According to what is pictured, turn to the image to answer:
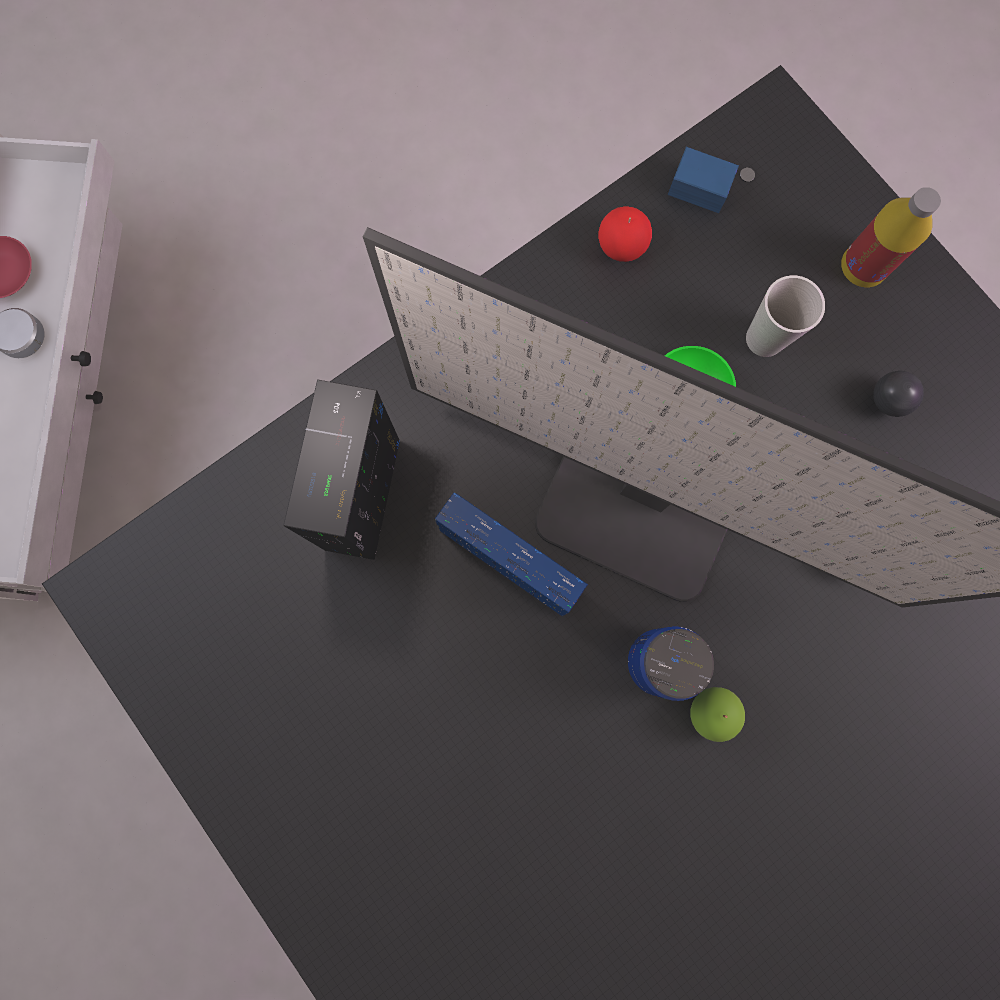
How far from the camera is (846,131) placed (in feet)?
6.714

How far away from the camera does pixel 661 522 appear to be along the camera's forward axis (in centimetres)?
106.0

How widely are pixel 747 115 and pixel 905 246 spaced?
305 millimetres

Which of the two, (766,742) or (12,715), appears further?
(12,715)

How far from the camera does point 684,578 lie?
104.8 cm

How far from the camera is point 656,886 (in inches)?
39.23

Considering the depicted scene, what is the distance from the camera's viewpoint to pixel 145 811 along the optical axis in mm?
1773

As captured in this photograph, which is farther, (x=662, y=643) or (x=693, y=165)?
(x=693, y=165)

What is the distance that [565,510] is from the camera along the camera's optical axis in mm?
1062

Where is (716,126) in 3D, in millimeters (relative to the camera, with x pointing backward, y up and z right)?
(-1164, 502, 291)

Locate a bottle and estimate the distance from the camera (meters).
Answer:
(890, 238), 1.011 meters

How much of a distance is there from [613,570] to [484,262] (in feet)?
3.740

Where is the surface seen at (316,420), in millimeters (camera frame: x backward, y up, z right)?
(-871, 80, -185)

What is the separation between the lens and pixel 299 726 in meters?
1.026

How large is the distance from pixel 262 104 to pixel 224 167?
0.182m

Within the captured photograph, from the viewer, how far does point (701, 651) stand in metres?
0.930

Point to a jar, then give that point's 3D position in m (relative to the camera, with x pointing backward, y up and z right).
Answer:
[671, 663], at (-0.928, -0.175, 0.184)

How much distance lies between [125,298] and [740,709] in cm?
164.6
